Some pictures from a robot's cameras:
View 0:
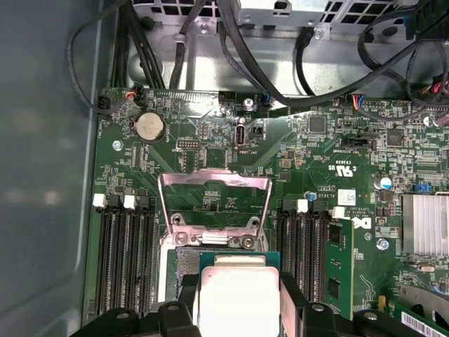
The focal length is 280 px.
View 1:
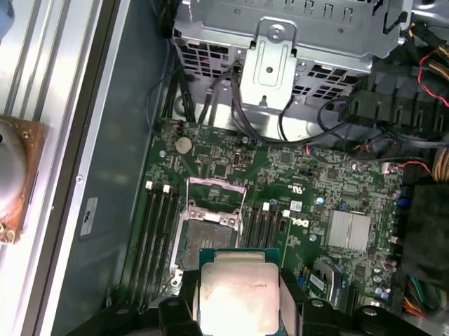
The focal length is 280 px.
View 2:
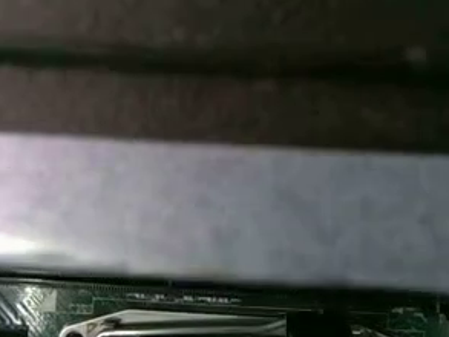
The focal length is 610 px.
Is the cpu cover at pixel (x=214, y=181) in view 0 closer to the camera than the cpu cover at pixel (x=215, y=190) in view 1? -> Yes
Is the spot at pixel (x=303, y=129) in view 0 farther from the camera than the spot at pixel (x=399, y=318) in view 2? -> Yes
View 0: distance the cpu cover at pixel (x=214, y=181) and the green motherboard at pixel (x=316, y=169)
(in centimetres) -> 7.5 cm
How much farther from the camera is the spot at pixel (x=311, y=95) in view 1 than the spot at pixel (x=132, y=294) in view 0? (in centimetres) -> 15.0 cm
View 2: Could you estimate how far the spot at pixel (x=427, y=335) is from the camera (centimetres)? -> 17.7 cm
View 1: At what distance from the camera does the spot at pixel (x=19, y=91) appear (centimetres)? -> 36.5 cm
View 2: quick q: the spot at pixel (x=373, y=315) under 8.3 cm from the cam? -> No
